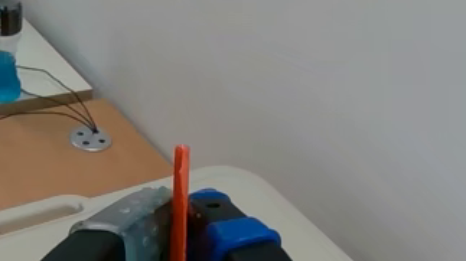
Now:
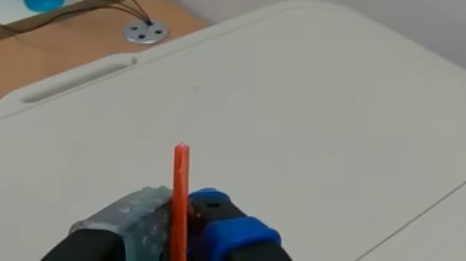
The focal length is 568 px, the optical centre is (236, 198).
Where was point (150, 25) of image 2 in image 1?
[95, 133]
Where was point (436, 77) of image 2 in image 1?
[323, 256]
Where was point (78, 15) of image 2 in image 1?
[31, 114]
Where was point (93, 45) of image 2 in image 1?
[40, 144]
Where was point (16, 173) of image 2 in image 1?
out of view
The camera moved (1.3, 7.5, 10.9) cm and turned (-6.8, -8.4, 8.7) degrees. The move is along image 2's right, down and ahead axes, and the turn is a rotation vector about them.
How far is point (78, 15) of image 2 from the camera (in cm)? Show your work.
Match in image 1: (31, 114)
Lens distortion: small
Corrected for the turn = (31, 114) rotated by (6.8, 8.4, -8.7) degrees = (103, 74)
Shift in y = 74 - 15 = 59 px
Pixels from centre = 74 - 198 = -124 px
Depth = (focal length · move down - pixels from centre · move ahead) / shift = (568 · 7.5 - (-124) · 10.9) / 59 = (4260 - (-1351.6)) / 59 = 5611.6 / 59 = 95.1 cm
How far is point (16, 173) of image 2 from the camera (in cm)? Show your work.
Match in image 1: out of view, so can't triangulate
Estimated depth ≈ 38.5 cm
